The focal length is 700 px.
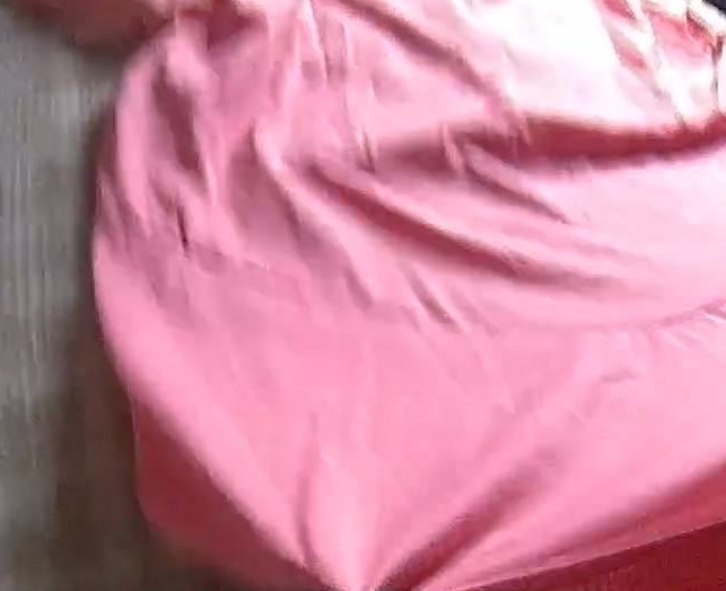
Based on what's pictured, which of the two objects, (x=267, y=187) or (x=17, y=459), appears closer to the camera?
(x=17, y=459)

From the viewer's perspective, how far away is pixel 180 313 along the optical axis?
244 millimetres

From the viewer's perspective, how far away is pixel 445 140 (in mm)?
325

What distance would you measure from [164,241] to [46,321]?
5.5 cm

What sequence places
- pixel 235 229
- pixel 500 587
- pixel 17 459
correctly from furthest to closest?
1. pixel 235 229
2. pixel 17 459
3. pixel 500 587

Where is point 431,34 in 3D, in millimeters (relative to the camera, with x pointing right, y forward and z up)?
(38, 375, 149)

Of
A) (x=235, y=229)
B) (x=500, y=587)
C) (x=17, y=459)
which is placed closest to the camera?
(x=500, y=587)

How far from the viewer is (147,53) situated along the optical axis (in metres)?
0.334

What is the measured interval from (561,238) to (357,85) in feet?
0.421

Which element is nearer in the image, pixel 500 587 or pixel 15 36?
pixel 500 587

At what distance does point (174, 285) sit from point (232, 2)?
0.565ft

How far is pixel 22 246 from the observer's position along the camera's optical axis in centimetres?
26.4

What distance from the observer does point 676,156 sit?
0.366m

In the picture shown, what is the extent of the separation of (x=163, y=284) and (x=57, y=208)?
0.070 metres

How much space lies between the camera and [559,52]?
1.297 ft

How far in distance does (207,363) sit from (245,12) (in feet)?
0.669

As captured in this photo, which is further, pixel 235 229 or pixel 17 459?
pixel 235 229

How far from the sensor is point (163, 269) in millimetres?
257

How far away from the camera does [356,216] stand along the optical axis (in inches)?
11.46

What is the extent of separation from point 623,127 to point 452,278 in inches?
6.20

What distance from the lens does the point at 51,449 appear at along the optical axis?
0.220 metres

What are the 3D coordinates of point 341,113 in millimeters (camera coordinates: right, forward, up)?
(-10, 328, 88)

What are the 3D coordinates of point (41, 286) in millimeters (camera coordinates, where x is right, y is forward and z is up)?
(-126, 254, 7)
